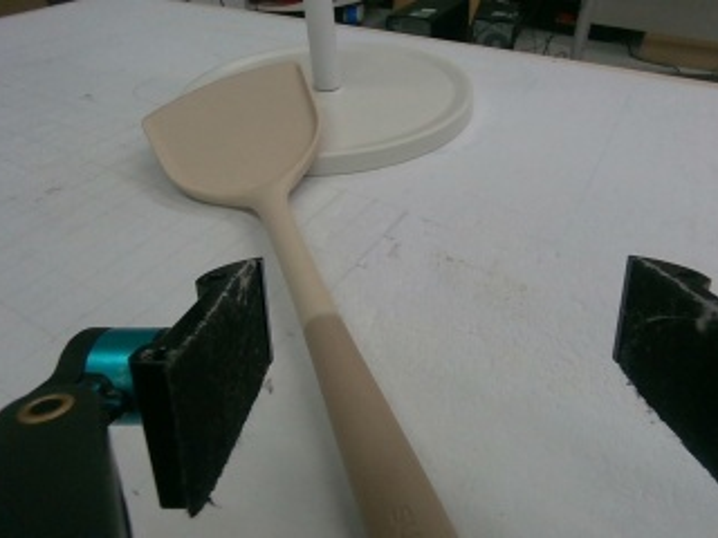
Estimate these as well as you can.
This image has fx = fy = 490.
At which pixel can you see a spatula, and how far away, in m?
(256, 146), 0.277m
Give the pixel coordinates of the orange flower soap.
Can't see any orange flower soap
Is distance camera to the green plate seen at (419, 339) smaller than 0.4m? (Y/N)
Not found
